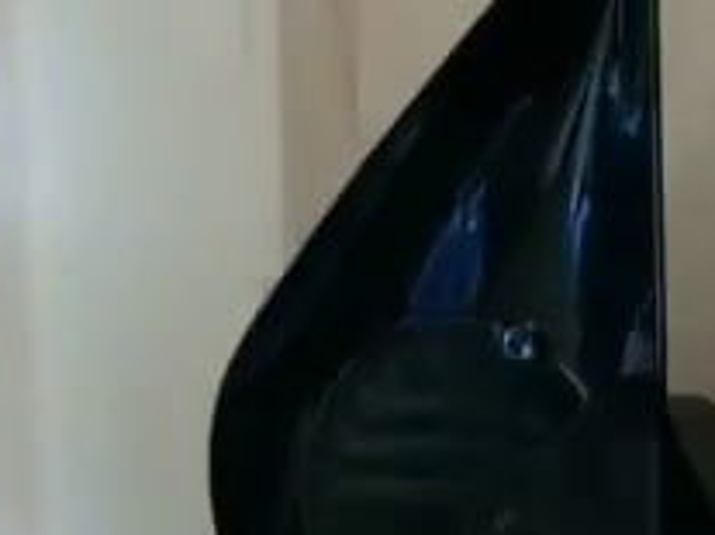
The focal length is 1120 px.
Operator: Quick one: the surface at column 105, row 198 or the surface at column 374, row 474, which is farther out from the camera?
Robot: The surface at column 105, row 198
Operator: Checking: how far is the dark teardrop-shaped mini plate located at column 492, row 339 from my camera right now?
Robot: 12 centimeters
Operator: which one is more distant the surface at column 164, row 77 or the surface at column 443, row 146
Robot: The surface at column 164, row 77
